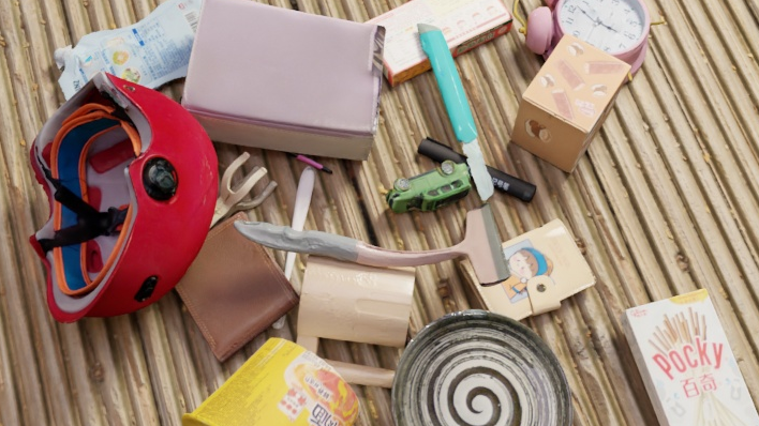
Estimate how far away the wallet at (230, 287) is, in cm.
97.2
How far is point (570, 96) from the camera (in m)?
0.986
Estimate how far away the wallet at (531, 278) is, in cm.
99.1
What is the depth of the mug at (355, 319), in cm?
94.8
